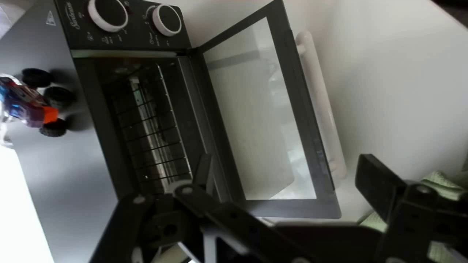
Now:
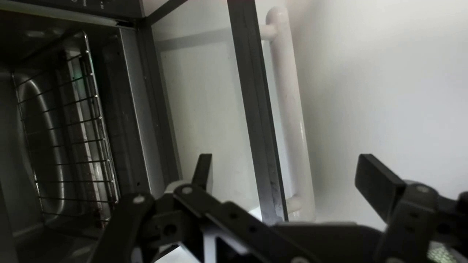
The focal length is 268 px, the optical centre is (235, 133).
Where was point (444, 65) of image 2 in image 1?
[421, 60]
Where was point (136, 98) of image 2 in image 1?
[196, 108]
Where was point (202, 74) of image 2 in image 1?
[244, 84]
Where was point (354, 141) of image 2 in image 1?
[367, 118]
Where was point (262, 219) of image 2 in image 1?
[312, 179]
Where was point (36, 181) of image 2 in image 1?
hidden
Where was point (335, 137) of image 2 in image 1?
[353, 117]
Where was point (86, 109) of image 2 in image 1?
[151, 123]
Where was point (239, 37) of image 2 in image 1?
[282, 56]
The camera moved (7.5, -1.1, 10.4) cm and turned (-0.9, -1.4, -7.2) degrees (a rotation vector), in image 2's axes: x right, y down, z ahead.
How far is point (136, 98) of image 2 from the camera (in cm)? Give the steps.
Same point in image 1: (196, 108)
Lens distortion: small
Without the rotation = (196, 108) rotated by (0.9, 1.4, 7.2) degrees = (206, 100)
Shift in x = 206 − 136 = 70 px
Pixels from centre = 206 − 235 = -29 px
Depth = (focal length × move right − pixels from centre × move ahead) ÷ shift = (268 × 7.5 − (-29) × 10.4) ÷ 70 = (2010 − (-301.6)) ÷ 70 = 2311.6 ÷ 70 = 33.0 cm
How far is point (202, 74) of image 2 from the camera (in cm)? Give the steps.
Same point in image 1: (244, 84)
Lens distortion: small
Without the rotation = (244, 84) rotated by (0.9, 1.4, 7.2) degrees = (257, 82)
Shift in x = 257 − 202 = 55 px
Pixels from centre = 257 − 235 = 22 px
Depth = (focal length × move right − pixels from centre × move ahead) ÷ shift = (268 × 7.5 − 22 × 10.4) ÷ 55 = (2010 − 228.8) ÷ 55 = 1781.2 ÷ 55 = 32.4 cm
